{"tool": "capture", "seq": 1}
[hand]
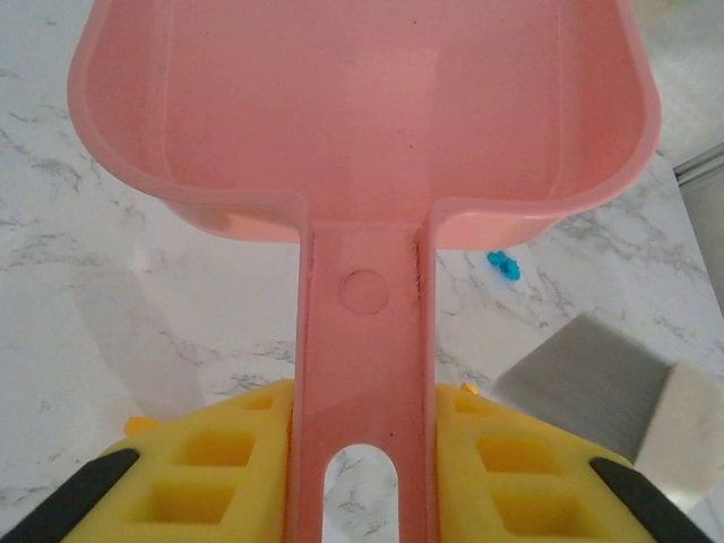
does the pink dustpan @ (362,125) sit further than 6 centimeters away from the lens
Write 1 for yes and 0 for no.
1
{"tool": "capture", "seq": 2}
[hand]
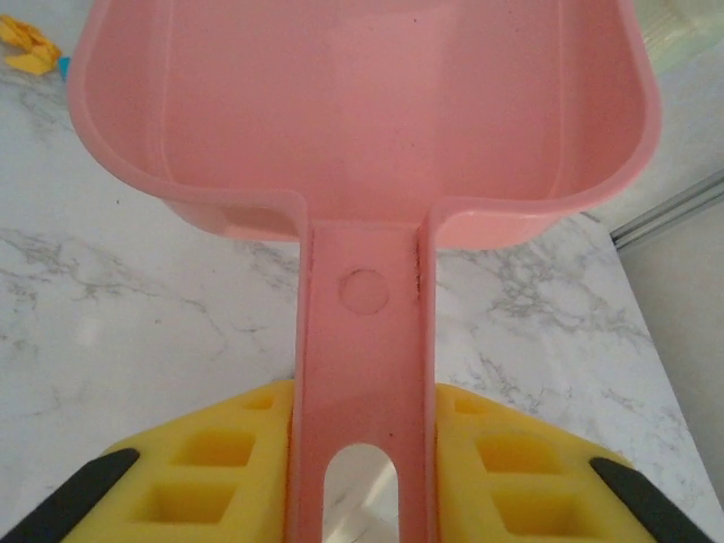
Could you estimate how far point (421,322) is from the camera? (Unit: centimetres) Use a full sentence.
Along the camera's viewing axis, point (421,322) is 9 centimeters out.
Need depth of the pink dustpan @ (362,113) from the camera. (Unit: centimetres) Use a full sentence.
The picture puts the pink dustpan @ (362,113) at a depth of 13 centimeters.
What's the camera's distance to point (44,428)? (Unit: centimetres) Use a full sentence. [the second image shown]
The depth of point (44,428) is 23 centimeters.
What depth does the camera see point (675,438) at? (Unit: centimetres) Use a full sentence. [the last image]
The scene depth at point (675,438) is 59 centimeters.
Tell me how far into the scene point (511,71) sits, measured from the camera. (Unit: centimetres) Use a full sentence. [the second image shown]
Along the camera's viewing axis, point (511,71) is 13 centimeters out.
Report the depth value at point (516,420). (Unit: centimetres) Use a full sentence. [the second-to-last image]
The camera sees point (516,420) at a depth of 8 centimeters.
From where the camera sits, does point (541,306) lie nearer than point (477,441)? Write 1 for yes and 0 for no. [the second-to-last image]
0
